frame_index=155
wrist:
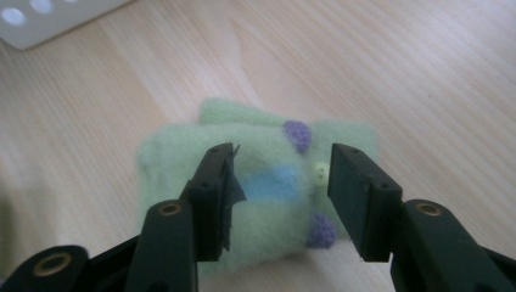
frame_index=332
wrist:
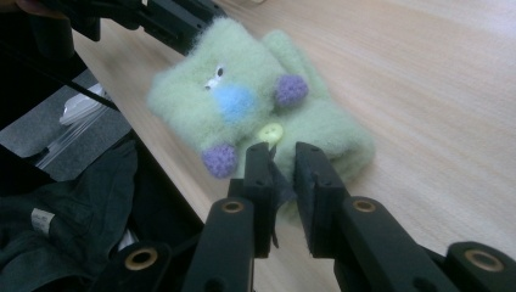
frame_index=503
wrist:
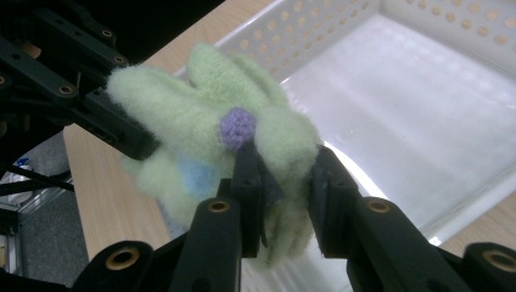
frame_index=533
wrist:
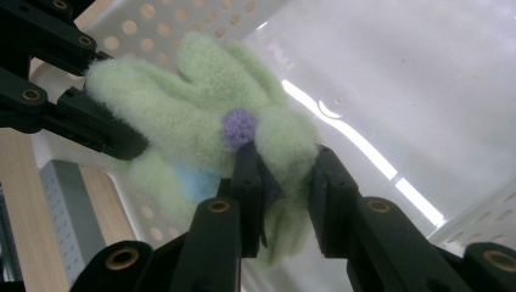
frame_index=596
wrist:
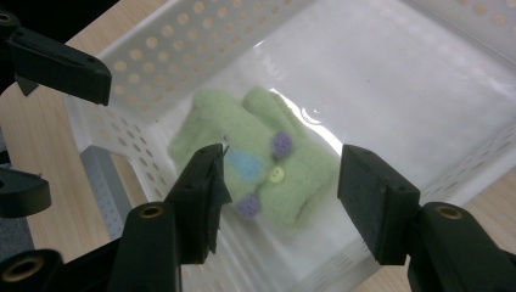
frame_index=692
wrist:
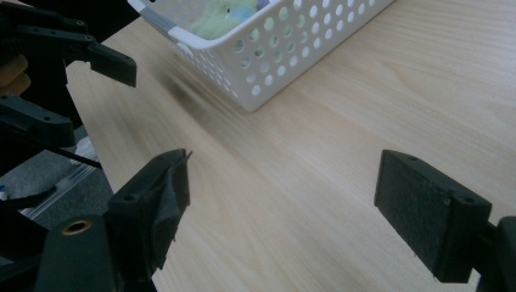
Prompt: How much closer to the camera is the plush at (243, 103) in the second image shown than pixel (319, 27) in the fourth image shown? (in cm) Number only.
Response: 8.6

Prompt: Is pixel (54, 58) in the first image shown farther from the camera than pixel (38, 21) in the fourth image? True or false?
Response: true

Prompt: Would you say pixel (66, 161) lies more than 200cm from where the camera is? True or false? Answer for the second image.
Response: false

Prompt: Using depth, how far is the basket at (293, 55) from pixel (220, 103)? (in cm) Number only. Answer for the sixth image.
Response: 8.7

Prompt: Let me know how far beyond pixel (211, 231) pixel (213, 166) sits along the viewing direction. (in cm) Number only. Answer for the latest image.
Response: 3.5

